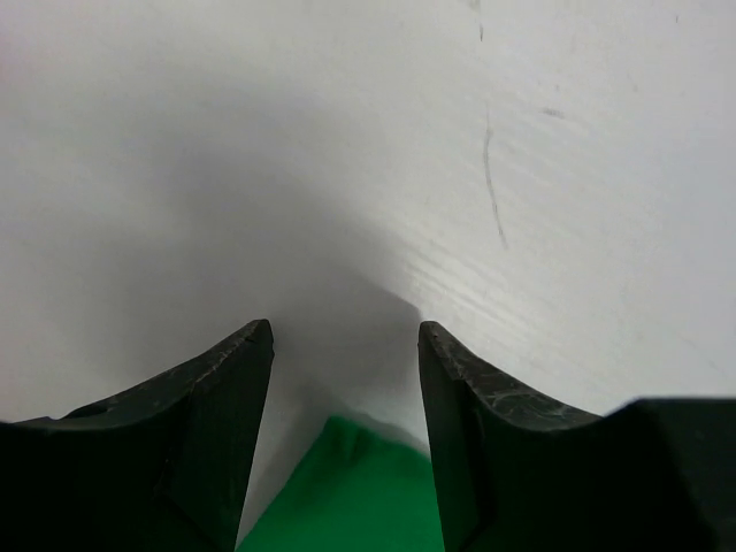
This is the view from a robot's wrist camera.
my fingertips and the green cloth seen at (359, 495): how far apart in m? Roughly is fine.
0.06 m from the fingertips.
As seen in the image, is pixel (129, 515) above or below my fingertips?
In the image, pixel (129, 515) is below the fingertips.
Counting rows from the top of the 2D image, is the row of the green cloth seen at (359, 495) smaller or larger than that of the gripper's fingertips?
The row number is larger for the green cloth seen at (359, 495).
